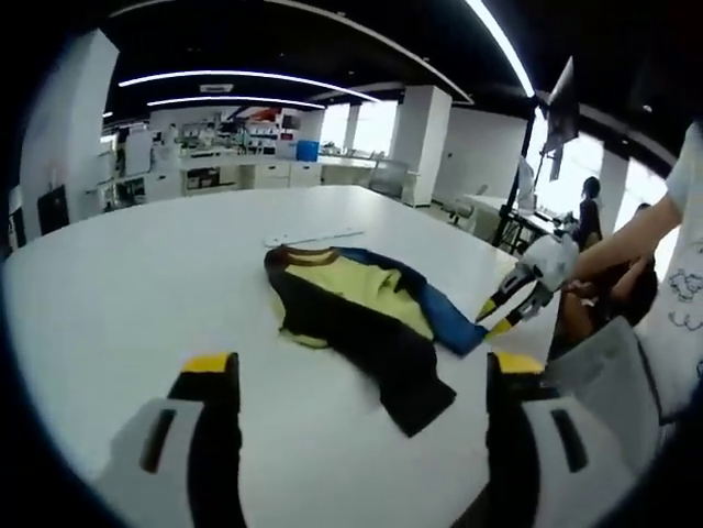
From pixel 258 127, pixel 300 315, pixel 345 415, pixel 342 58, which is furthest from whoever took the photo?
pixel 258 127

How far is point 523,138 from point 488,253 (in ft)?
15.55

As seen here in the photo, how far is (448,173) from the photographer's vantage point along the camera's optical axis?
4.90m

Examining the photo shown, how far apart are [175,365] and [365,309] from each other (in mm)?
267

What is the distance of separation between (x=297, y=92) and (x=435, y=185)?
4751mm

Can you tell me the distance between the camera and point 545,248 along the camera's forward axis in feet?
0.82

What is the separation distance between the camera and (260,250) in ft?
1.61

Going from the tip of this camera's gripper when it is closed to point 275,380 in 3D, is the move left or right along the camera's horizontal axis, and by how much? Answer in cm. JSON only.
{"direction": "left", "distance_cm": 9.7}

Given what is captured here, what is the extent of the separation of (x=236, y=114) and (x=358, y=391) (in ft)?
22.72

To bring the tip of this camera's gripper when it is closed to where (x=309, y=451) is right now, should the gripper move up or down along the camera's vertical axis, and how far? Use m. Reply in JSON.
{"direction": "down", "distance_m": 0.136}

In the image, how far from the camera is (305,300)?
317mm

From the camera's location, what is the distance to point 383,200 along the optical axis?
112.1cm

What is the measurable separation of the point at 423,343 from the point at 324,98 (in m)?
7.52

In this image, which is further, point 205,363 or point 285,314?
point 285,314

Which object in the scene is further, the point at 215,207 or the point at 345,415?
the point at 215,207

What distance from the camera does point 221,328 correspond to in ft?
0.91

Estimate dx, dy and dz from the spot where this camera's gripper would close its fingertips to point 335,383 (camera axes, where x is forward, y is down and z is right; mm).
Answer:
(120, 96, -27)

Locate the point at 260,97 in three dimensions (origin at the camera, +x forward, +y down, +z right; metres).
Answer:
(4.967, -4.571, -2.833)

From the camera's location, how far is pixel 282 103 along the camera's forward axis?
5542 mm

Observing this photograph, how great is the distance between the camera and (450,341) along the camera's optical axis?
12.28 inches

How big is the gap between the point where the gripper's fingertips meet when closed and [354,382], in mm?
158

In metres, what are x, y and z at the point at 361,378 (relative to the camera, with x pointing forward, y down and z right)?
(0.256, 0.146, 0.002)

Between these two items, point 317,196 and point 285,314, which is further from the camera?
point 317,196

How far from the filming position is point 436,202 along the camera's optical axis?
522.3 cm

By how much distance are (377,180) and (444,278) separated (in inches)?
107.16

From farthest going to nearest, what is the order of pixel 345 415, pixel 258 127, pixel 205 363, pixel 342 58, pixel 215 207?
pixel 258 127 → pixel 342 58 → pixel 215 207 → pixel 345 415 → pixel 205 363

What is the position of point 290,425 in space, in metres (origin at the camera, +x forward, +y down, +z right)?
(0.185, 0.170, -0.072)
